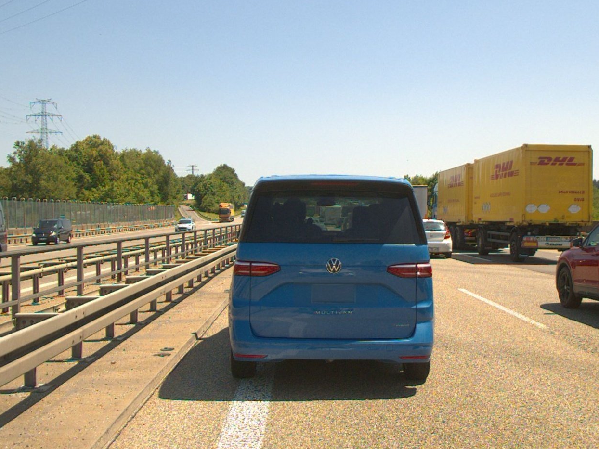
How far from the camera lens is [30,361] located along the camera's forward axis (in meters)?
5.28

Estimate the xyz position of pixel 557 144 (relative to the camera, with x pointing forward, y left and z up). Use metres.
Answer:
(27.29, -9.18, 2.70)

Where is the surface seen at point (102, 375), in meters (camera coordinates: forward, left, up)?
(7.09, 1.77, -1.30)

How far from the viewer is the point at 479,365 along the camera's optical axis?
7.92 m

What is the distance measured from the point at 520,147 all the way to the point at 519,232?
9.67ft

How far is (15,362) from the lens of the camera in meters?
5.12

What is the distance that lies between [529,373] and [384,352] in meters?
1.90

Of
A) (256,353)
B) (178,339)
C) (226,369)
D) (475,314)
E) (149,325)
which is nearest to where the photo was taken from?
(256,353)

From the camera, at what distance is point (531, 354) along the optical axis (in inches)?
346

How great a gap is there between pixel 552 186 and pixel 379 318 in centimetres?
2234

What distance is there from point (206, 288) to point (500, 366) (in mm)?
8767

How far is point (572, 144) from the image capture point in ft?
89.7

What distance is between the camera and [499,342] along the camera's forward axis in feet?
31.2

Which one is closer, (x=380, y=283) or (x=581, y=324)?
(x=380, y=283)

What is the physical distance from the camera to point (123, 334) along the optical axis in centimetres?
956

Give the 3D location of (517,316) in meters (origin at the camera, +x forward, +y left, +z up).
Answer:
(12.16, -3.43, -1.38)

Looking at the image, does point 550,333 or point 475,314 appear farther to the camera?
point 475,314

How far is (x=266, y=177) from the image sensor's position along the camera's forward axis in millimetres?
7142

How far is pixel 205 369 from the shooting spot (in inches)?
308

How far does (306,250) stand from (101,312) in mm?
1976

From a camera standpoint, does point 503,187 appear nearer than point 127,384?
No

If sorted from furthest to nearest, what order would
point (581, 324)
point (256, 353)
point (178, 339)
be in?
1. point (581, 324)
2. point (178, 339)
3. point (256, 353)

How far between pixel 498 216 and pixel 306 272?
25067 mm
